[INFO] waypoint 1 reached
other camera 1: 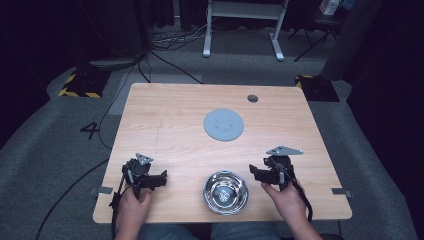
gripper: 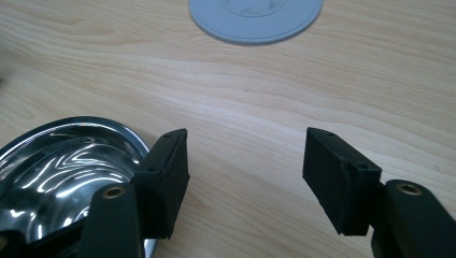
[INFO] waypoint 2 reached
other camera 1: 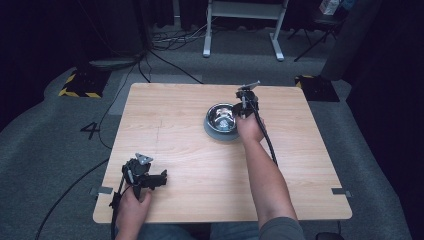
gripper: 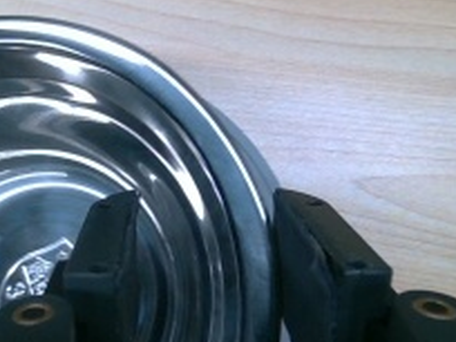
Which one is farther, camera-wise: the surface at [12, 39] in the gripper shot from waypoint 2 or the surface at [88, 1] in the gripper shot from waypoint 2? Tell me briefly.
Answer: The more distant is the surface at [88, 1] in the gripper shot from waypoint 2.
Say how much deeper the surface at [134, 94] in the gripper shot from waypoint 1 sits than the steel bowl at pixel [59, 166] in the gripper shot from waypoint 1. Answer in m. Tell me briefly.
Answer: Depth difference is 0.050 m.
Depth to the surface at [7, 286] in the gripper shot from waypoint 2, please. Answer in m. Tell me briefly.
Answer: 0.142 m or so.
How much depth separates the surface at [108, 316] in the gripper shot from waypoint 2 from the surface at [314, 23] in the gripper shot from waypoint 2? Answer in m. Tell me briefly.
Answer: That's about 0.115 m.
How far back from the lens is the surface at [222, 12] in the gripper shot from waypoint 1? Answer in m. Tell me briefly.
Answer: Estimated at 0.273 m.
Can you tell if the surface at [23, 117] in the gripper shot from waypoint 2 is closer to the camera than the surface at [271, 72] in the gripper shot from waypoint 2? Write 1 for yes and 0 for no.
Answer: 1
